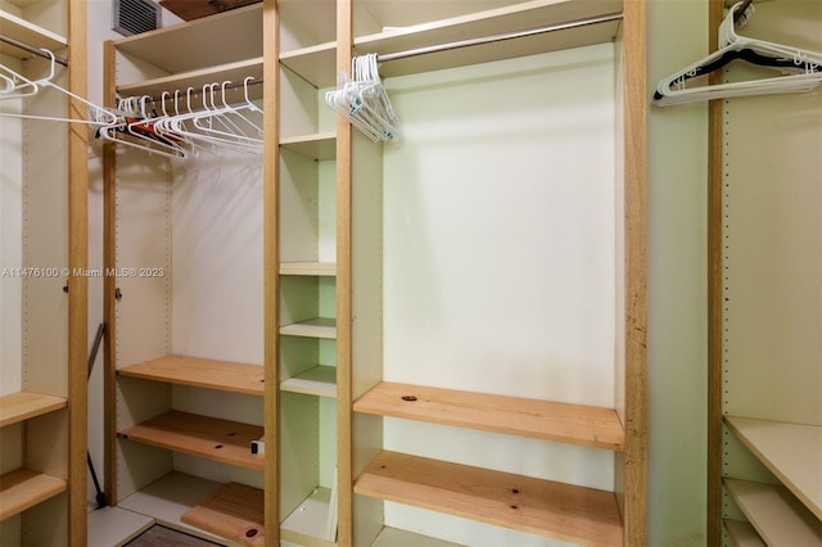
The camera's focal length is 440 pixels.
Which is closer to the camera if you compare the lower shelf located at column 199, row 437 and the wooden shelf located at column 497, row 414?
[A] the lower shelf
[B] the wooden shelf
[B] the wooden shelf
What would a ruler say the wooden shelf located at column 497, row 414 is, lengthwise?
[A] 2.6 feet
[B] 1.3 feet
[A] 2.6 feet
